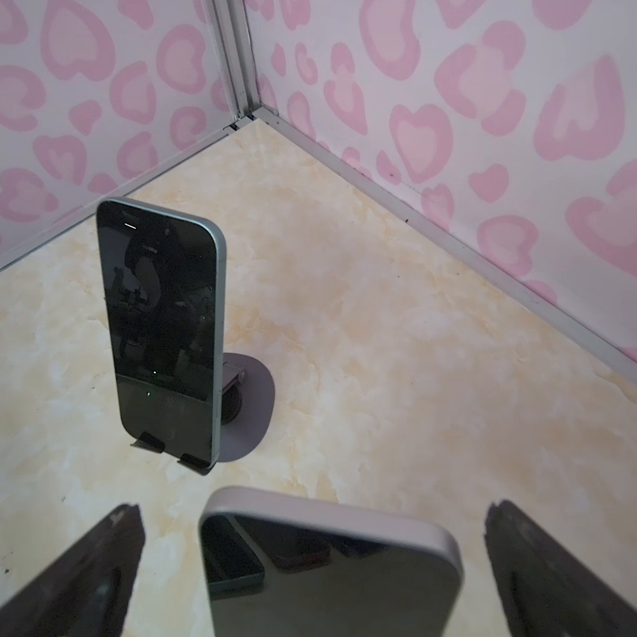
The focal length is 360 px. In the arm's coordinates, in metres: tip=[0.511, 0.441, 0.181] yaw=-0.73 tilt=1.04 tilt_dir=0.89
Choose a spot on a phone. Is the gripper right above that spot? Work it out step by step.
Phone: pixel (334, 574)
Going straight down, the gripper lands at: (312, 523)
Offset right in the image ≈ 0.005 m
Offset up in the image ≈ -0.010 m
Image right, in the arm's axes = (cos(yaw), sin(yaw)) = (cos(-0.73), sin(-0.73)) = (0.745, -0.667)
Image up, in the arm's axes = (-sin(yaw), cos(yaw)) = (0.667, 0.745)
Move = offset right × image right + offset up × image up = 0.005 × (0.745, -0.667) + (-0.010) × (0.667, 0.745) = (-0.003, -0.011) m
Target = tip + move = (0.511, 0.441) + (-0.003, -0.011) = (0.508, 0.430) m
Length of the move = √((-0.003)² + (-0.011)²) = 0.011 m
Lined up (within 0.02 m)? 0.011 < 0.02, so yes
